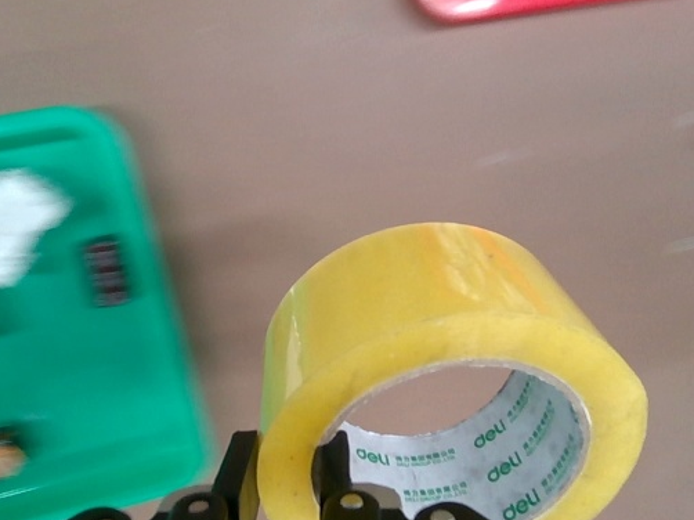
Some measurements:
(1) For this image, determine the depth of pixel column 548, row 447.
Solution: around 17.5 cm
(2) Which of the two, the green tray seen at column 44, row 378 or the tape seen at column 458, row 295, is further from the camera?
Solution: the green tray
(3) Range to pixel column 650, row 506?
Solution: around 66.9 cm
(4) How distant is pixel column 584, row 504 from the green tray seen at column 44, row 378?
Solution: around 42.1 cm
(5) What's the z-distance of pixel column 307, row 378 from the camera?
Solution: around 13.4 cm
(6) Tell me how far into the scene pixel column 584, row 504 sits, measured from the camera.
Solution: around 16.7 cm
